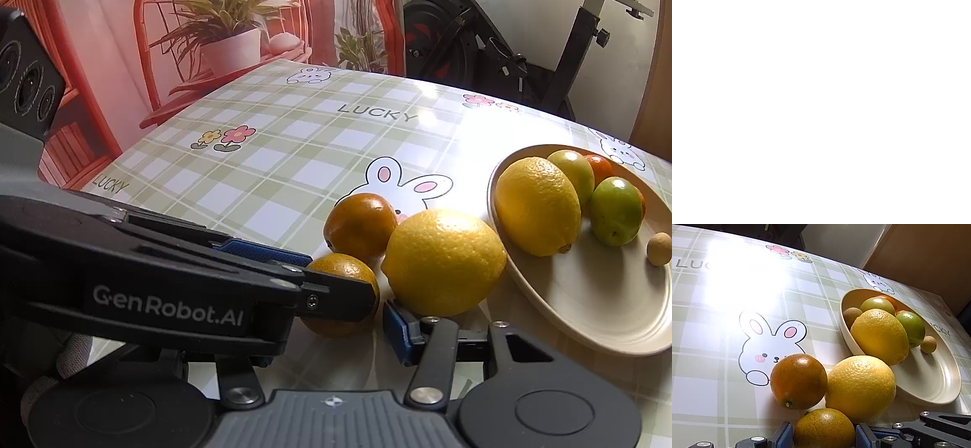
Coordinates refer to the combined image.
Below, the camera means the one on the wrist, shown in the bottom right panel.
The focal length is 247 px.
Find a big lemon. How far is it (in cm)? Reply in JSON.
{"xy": [860, 388], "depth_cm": 17.3}
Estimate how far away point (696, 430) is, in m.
0.145
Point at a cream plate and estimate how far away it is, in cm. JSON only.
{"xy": [936, 378], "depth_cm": 30.8}
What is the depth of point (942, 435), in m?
0.143
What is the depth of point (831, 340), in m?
0.266
